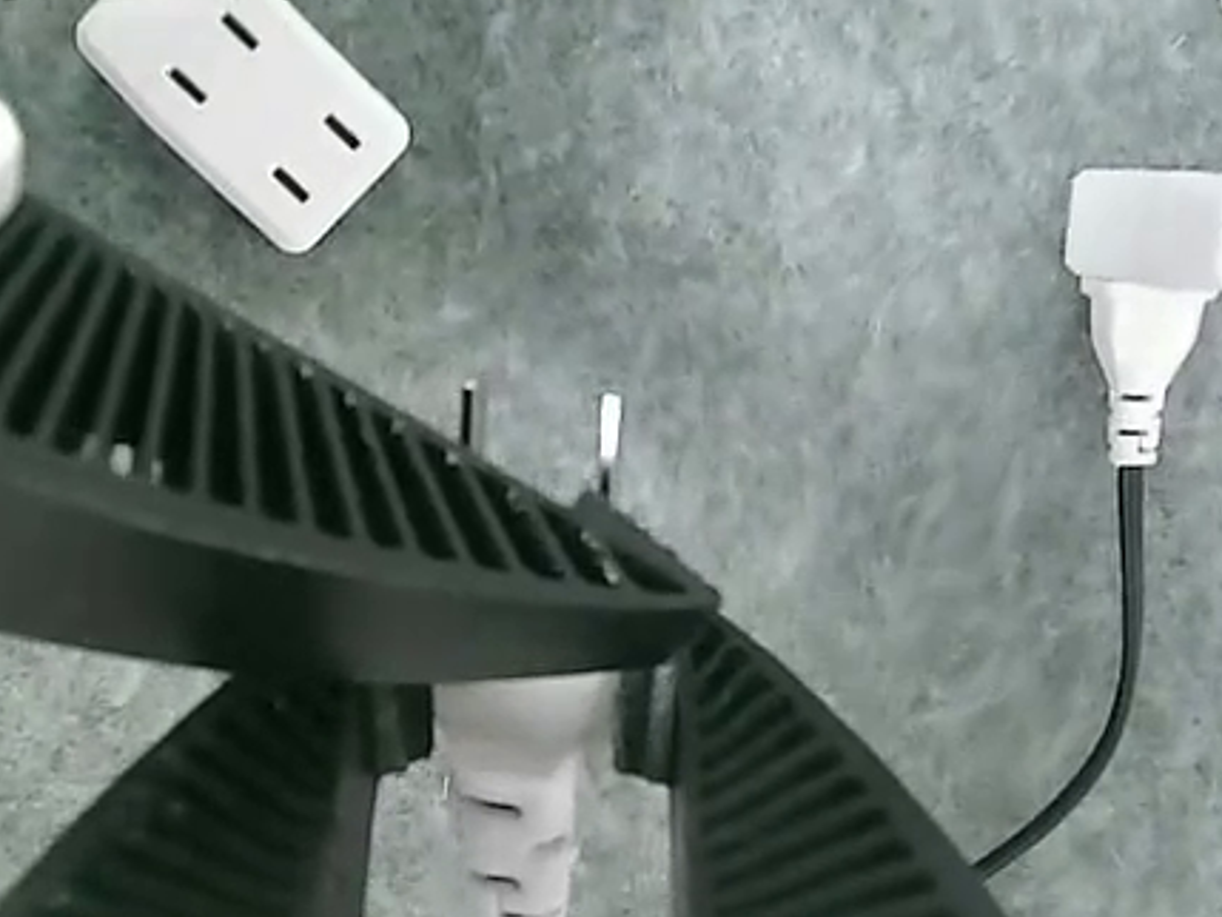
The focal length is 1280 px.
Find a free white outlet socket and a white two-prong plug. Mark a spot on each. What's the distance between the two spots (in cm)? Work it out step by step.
Free white outlet socket: pixel (240, 101), depth ≈ 20.9 cm
White two-prong plug: pixel (525, 795), depth ≈ 12.6 cm
Gap across the image ≈ 10.2 cm
Depth gap = 20.9 - 12.6 = 8.3 cm
Straight-line distance = sqrt(gap across the image^2 + depth gap^2) = sqrt(10.2^2 + 8.3^2) = 13.2 cm
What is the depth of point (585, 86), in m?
0.238
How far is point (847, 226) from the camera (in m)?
0.254
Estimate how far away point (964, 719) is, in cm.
27.7
